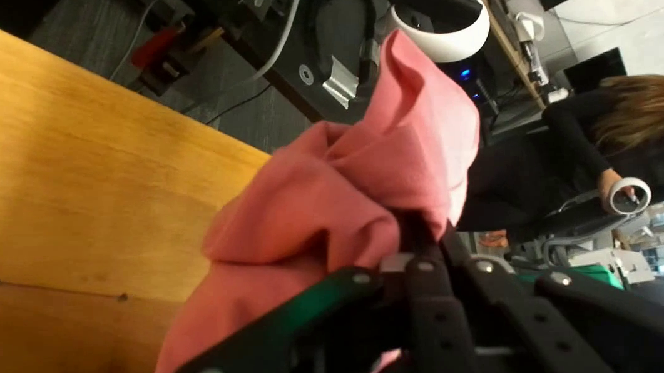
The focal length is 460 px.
**Let me know the depth of the point at 106,100.**
32 centimeters

**Let me know the depth of the person at 606,143.**
130 centimeters

**Let me know the depth of the point at 615,142.**
129 centimeters

**Let me know the depth of the point at 641,277.**
297 centimeters

**Let me know the depth of the point at 176,49.**
36 centimeters

**Let me know the depth of the point at 660,21.**
305 centimeters

